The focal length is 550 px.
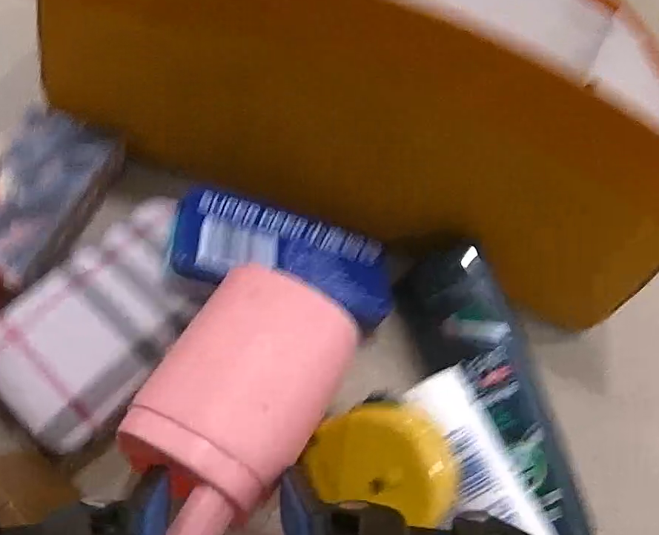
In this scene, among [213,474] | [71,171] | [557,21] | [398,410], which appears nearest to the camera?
[213,474]

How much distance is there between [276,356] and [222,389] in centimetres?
1.8

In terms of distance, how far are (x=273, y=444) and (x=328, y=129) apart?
115 mm

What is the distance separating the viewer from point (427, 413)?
0.557 ft

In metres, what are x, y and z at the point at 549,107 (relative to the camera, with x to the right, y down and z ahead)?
(0.074, -0.054, 0.170)

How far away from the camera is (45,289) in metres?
0.178

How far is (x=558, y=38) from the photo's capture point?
310mm

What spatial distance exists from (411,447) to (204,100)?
0.143 meters

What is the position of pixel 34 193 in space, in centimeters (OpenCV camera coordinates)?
(-11.1, -3.2, 19.1)

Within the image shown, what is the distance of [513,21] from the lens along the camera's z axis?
314mm

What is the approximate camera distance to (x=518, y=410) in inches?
7.26

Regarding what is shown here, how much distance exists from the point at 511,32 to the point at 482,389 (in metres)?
0.242

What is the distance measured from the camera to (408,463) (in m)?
0.156

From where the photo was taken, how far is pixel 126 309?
180 mm

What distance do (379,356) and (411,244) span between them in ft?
0.162

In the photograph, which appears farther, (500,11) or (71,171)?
(500,11)

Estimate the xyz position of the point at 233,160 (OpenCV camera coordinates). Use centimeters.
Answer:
(-3.7, -4.4, 22.0)

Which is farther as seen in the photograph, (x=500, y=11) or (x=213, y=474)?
(x=500, y=11)

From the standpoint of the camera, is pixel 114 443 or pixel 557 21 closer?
pixel 114 443

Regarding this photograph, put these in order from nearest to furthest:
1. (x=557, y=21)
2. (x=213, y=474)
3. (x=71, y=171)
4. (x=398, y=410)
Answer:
(x=213, y=474)
(x=398, y=410)
(x=71, y=171)
(x=557, y=21)

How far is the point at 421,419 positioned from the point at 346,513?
3.05 inches

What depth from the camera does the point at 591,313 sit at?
236 mm

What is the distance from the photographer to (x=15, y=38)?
294 mm
